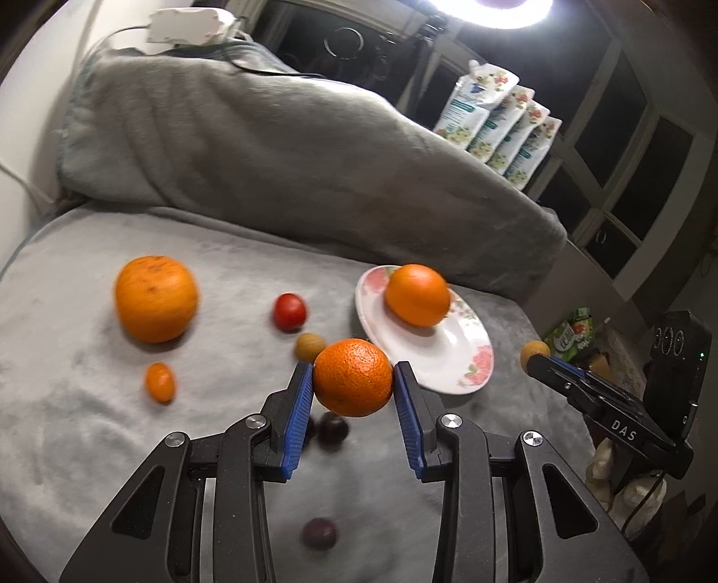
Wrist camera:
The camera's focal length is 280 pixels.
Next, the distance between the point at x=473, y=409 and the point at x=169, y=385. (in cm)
28.5 cm
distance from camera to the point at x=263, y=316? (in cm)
24.2 cm
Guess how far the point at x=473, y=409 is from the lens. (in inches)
10.3 in
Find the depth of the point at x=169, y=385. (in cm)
15.0 cm
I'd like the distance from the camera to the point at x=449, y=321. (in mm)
341 mm
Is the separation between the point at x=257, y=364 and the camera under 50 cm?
Yep
